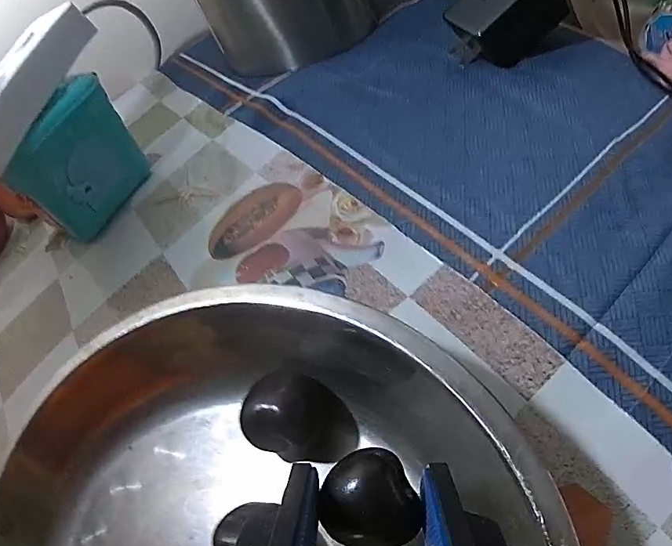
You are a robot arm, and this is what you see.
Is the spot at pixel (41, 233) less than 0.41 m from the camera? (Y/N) Y.
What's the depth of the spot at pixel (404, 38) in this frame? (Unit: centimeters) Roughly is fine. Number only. 31
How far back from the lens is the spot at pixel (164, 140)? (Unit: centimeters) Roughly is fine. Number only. 33
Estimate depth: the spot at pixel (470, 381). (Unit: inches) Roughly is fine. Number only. 5
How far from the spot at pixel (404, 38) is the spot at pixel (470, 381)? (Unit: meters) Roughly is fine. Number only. 0.28
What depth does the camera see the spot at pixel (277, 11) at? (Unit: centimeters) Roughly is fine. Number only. 30
